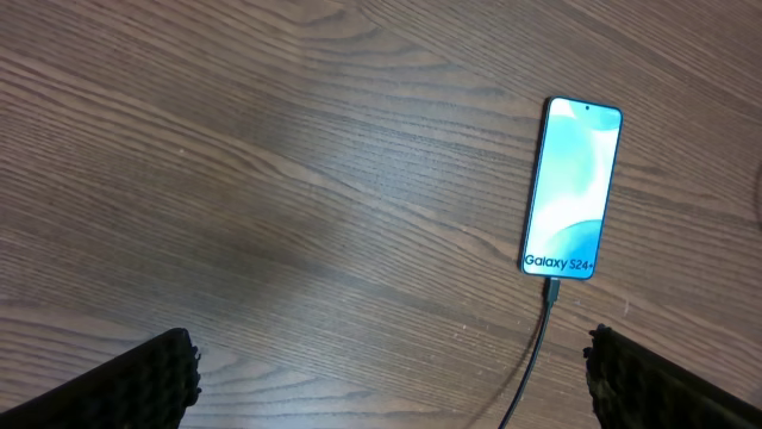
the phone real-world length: 6.1 inches
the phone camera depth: 13.3 inches
